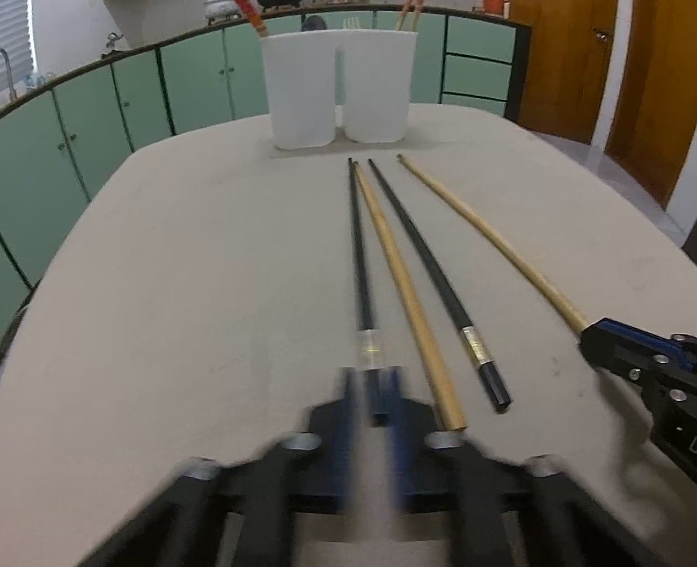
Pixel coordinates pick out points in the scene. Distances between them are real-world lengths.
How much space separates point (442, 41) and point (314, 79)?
1.55 m

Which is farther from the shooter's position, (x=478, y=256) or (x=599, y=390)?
(x=478, y=256)

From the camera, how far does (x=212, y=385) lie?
0.13 metres

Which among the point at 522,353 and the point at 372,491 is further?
the point at 522,353

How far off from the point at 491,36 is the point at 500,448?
1863 millimetres

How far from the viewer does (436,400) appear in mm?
120

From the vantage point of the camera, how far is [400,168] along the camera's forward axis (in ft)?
0.89

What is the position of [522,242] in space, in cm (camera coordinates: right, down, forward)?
(11.4, -2.8, 19.4)

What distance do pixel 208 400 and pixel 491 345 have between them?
0.417ft

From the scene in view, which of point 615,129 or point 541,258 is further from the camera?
point 615,129

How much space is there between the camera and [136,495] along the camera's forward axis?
9.0cm

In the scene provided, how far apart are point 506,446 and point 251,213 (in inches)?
8.30

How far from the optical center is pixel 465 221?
0.693 feet

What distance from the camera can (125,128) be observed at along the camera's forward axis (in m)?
1.32

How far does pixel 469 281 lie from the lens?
0.17m

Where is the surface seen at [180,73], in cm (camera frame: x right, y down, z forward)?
(-103.8, -126.2, 149.9)

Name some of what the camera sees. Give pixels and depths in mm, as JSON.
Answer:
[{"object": "black chopstick", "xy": [357, 249], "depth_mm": 186}, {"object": "wooden chopstick", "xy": [403, 287], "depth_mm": 161}, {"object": "beige table", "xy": [156, 303], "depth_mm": 166}]

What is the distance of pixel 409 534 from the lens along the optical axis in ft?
0.28
